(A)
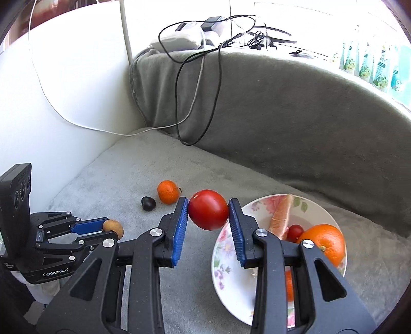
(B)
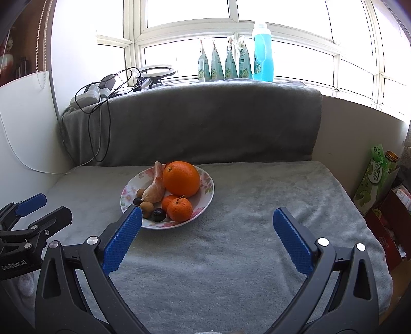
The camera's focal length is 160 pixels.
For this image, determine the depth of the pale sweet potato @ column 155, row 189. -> 28 cm
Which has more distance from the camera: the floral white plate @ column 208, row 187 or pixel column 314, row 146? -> Pixel column 314, row 146
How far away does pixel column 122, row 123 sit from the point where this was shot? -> 37 cm
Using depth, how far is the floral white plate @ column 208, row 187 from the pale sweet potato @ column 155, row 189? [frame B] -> 10 cm
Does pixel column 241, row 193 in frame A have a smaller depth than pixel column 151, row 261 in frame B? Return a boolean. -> False
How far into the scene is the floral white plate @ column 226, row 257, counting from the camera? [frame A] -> 16 cm
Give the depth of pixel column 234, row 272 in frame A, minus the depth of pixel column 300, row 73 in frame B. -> -75 cm
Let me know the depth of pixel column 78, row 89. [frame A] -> 24 cm
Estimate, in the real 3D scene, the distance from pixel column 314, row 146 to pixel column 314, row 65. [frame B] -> 102 cm
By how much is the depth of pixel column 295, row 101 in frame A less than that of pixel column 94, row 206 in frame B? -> 11 cm
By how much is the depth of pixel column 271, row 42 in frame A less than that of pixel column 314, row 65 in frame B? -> 41 cm
